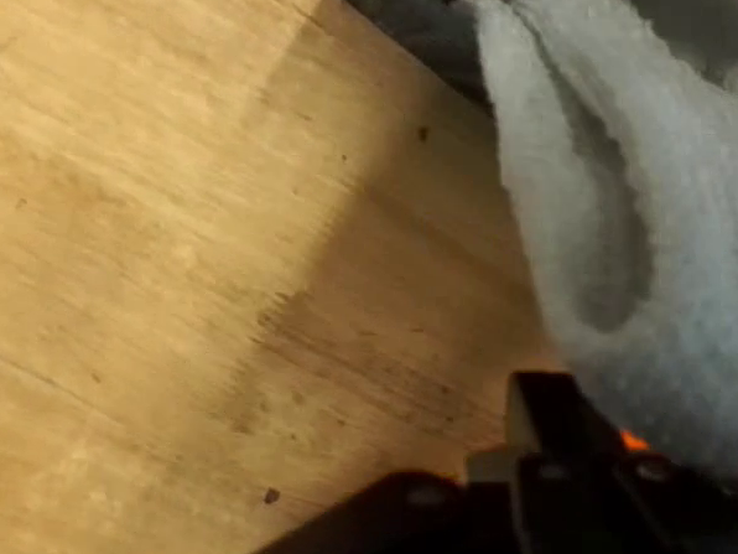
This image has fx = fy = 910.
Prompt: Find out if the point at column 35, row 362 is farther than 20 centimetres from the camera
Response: yes

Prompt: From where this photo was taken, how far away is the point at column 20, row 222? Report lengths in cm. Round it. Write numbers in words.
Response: thirty-one centimetres

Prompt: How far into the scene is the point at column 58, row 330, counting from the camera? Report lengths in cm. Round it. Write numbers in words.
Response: thirty-two centimetres

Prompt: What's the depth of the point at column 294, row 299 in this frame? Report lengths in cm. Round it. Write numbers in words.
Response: thirty-two centimetres

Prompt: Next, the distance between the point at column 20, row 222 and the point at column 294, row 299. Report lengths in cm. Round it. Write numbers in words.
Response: ten centimetres

